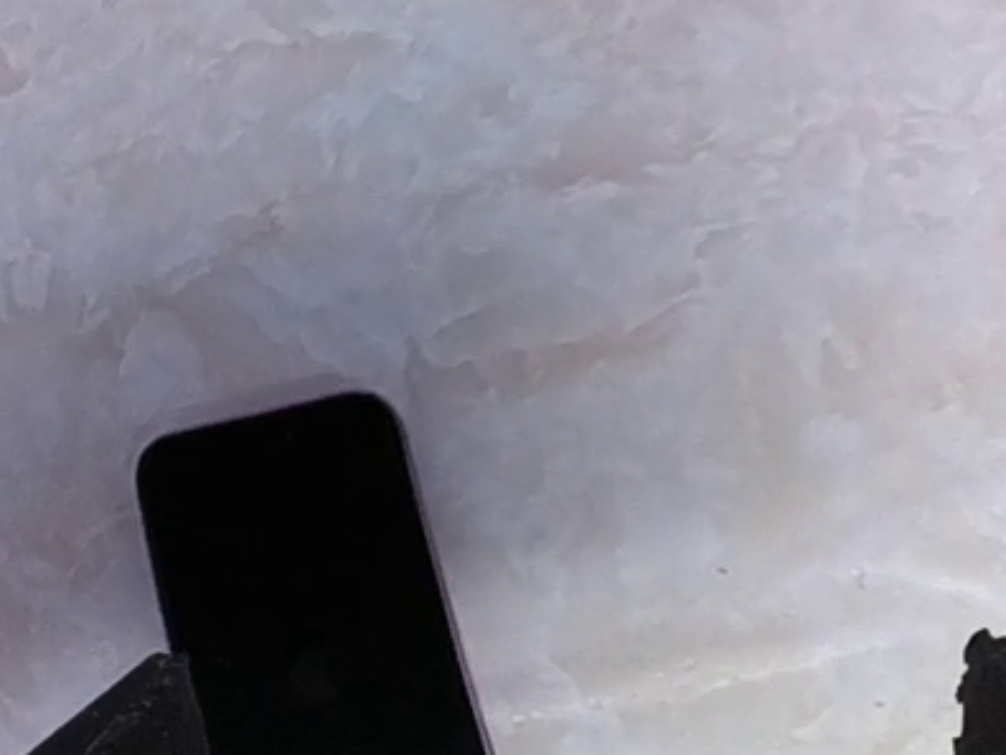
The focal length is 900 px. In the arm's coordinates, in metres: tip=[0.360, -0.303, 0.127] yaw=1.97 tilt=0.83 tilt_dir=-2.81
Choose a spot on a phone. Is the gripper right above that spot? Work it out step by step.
Phone: pixel (301, 593)
Where the gripper would land: (546, 652)
Gap right in the picture ≈ -0.059 m
Gap up in the picture ≈ 0.013 m
Picture right, in the arm's axes = (cos(yaw), sin(yaw)) = (cos(1.97), sin(1.97)) = (-0.389, 0.921)
Picture up, in the arm's axes = (-sin(yaw), cos(yaw)) = (-0.921, -0.389)
Move = gap right × picture right + gap up × picture up = -0.059 × (-0.389, 0.921) + 0.013 × (-0.921, -0.389) = (0.011, -0.059) m
Goal = tip + move = (0.360, -0.303) + (0.011, -0.059) = (0.371, -0.362) m
Distance to move = √(0.011² + (-0.059)²) = 0.060 m
Lined up (within 0.02 m)? 0.060 ≥ 0.02, so no
